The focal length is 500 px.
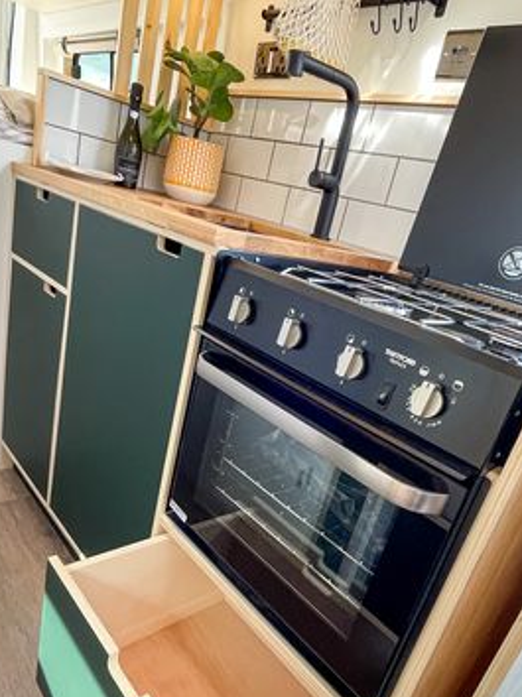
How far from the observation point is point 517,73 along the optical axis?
102 centimetres

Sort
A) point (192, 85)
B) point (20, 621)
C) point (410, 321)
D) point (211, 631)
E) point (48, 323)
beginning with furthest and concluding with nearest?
point (192, 85) > point (48, 323) > point (20, 621) > point (211, 631) > point (410, 321)

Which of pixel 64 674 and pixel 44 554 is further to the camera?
pixel 44 554

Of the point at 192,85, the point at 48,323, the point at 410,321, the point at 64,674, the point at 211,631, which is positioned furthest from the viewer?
the point at 192,85

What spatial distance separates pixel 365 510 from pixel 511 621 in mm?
270

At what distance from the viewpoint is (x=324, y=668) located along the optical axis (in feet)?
2.22

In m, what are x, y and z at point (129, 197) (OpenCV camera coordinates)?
(-0.28, -0.30, 1.07)

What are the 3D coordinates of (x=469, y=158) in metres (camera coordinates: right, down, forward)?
(0.42, -0.37, 1.06)

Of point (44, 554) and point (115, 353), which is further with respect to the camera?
point (44, 554)

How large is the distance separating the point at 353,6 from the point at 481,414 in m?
1.20

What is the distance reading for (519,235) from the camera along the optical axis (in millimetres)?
988

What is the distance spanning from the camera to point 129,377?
42.5 inches

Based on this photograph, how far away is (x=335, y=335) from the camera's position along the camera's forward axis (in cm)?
68

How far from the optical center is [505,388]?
506mm

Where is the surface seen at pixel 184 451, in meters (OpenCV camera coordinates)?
(-0.15, 0.20, 0.93)

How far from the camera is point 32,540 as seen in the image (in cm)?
144

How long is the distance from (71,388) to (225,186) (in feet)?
2.85

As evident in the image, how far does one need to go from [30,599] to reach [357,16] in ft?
5.69

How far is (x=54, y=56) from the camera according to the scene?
274cm

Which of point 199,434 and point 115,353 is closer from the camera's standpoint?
point 199,434

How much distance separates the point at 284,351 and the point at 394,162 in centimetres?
75

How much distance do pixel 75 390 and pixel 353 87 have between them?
3.20ft

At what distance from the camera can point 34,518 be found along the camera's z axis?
1525mm
